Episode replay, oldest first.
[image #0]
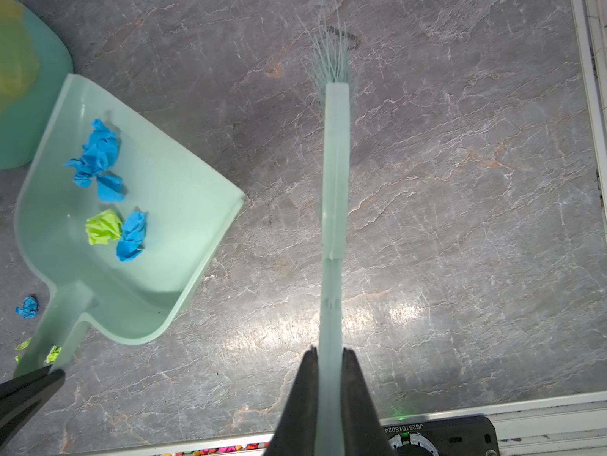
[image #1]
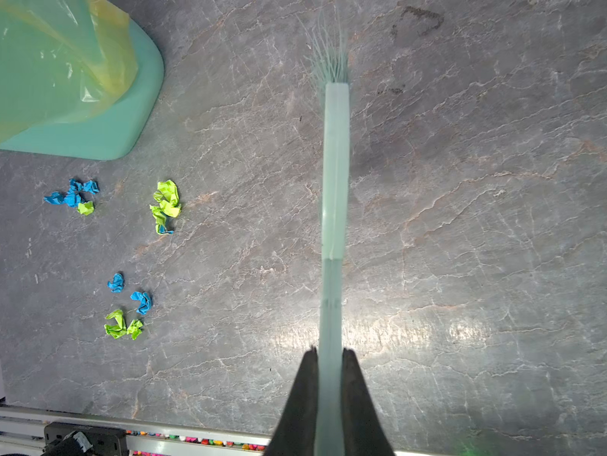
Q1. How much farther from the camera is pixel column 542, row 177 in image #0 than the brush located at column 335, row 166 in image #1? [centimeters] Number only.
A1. 14.9

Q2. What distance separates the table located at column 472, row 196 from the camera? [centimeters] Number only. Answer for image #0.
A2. 26.1

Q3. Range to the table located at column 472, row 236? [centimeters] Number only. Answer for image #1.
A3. 23.3

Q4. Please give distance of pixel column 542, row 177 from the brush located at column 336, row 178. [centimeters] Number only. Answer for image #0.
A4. 28.3

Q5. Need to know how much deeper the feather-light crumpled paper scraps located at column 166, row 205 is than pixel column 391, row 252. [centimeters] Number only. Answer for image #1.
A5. 10.7

